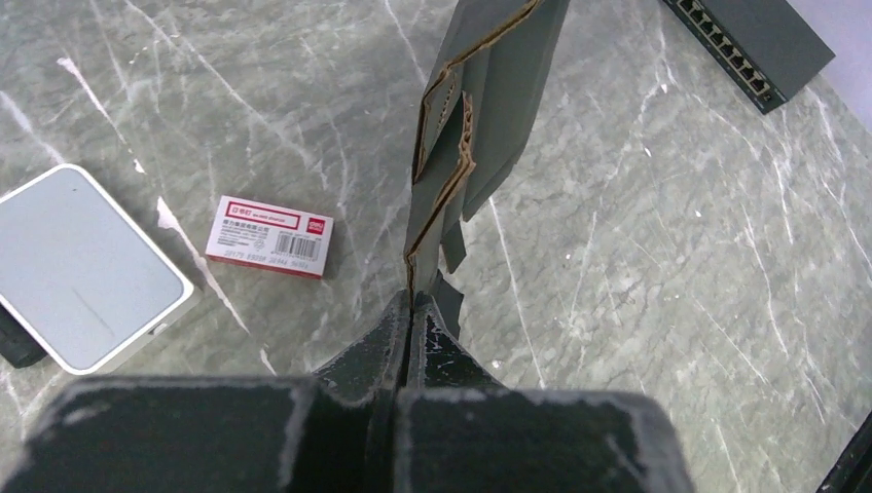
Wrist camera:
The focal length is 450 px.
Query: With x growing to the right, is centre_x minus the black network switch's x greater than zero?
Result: no
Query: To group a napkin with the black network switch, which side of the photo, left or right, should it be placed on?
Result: right
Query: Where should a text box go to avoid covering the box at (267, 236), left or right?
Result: right
